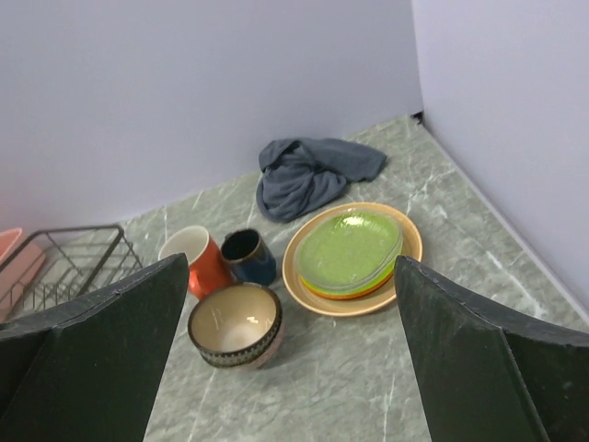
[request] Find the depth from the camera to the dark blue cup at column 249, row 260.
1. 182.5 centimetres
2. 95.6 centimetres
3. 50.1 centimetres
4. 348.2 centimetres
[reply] 3.
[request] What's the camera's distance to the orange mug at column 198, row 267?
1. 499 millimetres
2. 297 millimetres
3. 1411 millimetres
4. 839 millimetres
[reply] 1.
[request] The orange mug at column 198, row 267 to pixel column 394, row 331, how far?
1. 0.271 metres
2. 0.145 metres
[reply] 1.
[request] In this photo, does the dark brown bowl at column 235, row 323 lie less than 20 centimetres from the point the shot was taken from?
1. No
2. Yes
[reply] 1.
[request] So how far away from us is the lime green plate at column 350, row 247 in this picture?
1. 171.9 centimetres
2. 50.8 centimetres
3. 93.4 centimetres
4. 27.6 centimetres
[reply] 2.
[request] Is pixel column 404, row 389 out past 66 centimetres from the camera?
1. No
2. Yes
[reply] 1.
